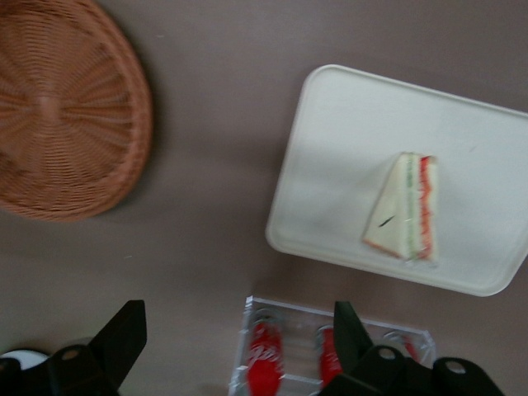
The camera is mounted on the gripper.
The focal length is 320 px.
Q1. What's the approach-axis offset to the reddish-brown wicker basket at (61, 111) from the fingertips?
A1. around 28.0 centimetres

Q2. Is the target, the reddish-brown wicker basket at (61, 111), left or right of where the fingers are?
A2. left

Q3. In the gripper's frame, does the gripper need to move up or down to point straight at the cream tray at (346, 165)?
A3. up

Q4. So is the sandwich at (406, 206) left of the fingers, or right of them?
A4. right

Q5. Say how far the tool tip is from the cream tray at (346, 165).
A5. around 31.8 centimetres

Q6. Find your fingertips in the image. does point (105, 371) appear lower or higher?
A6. lower

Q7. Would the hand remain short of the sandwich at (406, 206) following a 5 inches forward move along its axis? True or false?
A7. true

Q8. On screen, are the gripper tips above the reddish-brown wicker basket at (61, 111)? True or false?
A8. false

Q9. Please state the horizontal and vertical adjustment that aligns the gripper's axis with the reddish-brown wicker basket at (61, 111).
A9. 25.5 centimetres to the left; 12.7 centimetres up

